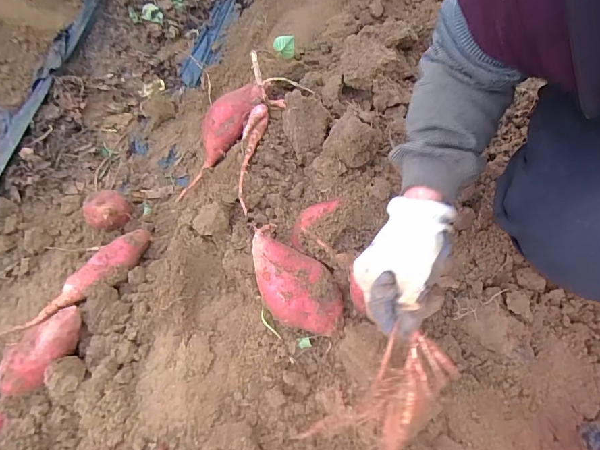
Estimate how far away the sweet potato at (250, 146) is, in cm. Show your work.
Endpoints: (266, 104), (242, 209)
Actual size ≈ 16.3 cm
Apparent size = √((266 - 242)² + (209 - 104)²) = 108 px
Focal length ≈ 380 px
Distance from the camera = focal length × actual size / apparent size = 380 × 16.3 / 108 = 57.4 cm
